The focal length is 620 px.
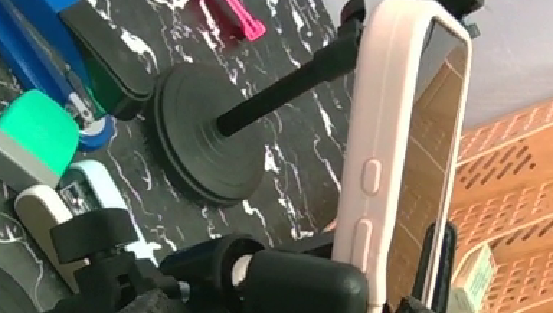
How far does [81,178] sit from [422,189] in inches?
9.24

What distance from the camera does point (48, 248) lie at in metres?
0.337

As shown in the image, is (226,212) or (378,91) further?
(226,212)

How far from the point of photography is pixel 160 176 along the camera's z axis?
1.417 feet

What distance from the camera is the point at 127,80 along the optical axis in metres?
0.353

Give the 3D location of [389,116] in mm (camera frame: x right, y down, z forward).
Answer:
(21, -7, 118)

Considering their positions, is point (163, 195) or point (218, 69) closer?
point (163, 195)

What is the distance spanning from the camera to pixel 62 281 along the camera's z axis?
34.4 centimetres

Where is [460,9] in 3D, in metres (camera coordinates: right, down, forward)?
(0.101, -0.080, 0.352)

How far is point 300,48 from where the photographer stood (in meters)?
0.645

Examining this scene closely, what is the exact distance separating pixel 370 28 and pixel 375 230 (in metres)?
0.038

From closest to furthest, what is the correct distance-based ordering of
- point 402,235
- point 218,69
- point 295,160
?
point 402,235
point 218,69
point 295,160

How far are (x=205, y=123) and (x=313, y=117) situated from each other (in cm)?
18.4

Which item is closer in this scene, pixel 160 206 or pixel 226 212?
pixel 160 206

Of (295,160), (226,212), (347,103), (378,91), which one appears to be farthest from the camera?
(347,103)

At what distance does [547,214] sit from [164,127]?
36.9 cm

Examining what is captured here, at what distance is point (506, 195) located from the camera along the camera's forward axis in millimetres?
698

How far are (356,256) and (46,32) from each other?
0.286 metres

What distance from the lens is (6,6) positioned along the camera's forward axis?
0.370 meters

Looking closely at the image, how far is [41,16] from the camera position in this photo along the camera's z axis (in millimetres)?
350

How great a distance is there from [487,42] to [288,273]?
2.040 feet

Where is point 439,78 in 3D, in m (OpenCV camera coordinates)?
(0.043, -0.020, 0.166)

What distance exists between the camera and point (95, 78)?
354 millimetres
